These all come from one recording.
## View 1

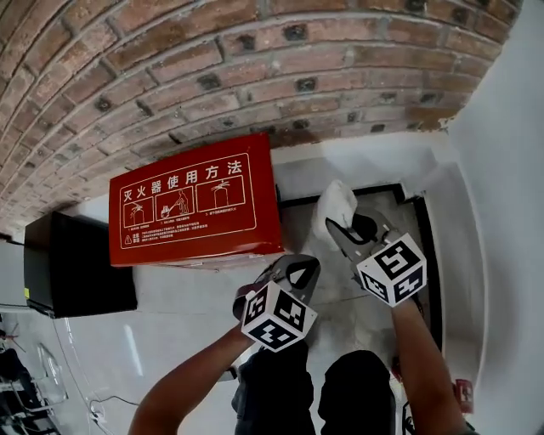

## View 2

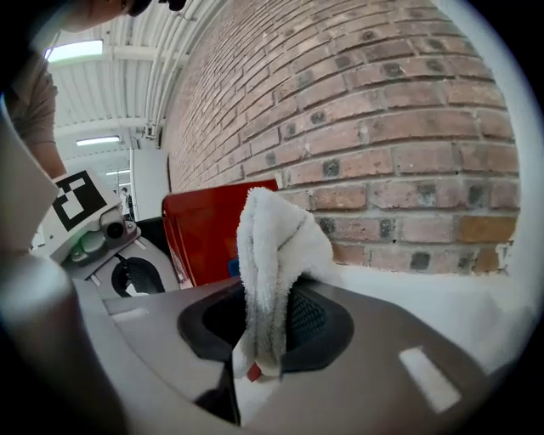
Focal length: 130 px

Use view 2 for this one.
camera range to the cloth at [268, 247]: 0.08m
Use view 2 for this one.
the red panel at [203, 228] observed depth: 0.16m
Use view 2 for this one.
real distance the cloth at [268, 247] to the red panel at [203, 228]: 0.12m
